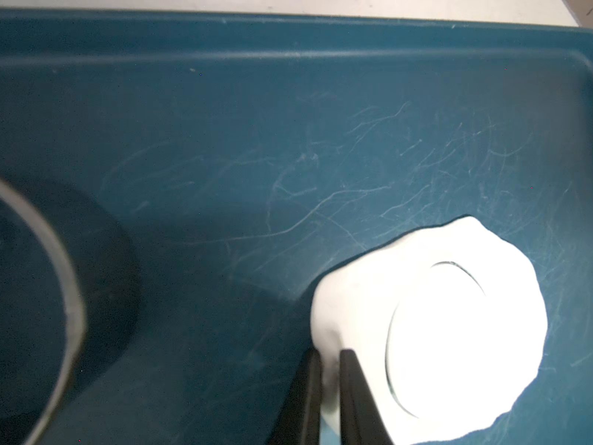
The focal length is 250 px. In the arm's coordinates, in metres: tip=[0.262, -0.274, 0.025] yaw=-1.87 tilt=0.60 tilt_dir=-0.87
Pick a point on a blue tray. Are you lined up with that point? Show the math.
Blue tray: at (266, 142)
Where the gripper would land, going straight down: (332, 358)
Error right in the image ≈ -0.024 m
Error up in the image ≈ 0.077 m
Image right, in the arm's axes = (cos(yaw), sin(yaw)) = (cos(-1.87), sin(-1.87)) = (-0.295, -0.956)
Image up, in the arm's axes = (-sin(yaw), cos(yaw)) = (0.956, -0.295)
Move = error right * image right + error up * image up = -0.024 * (-0.295, -0.956) + 0.077 * (0.956, -0.295) = (0.081, 0.000) m
Goal = tip + move = (0.262, -0.274) + (0.081, 0.000) = (0.343, -0.274) m
Length of the move = sqrt(0.081^2 + 0.000^2) = 0.081 m
Lined up (within 0.02 m)? 0.081 >= 0.02, so no
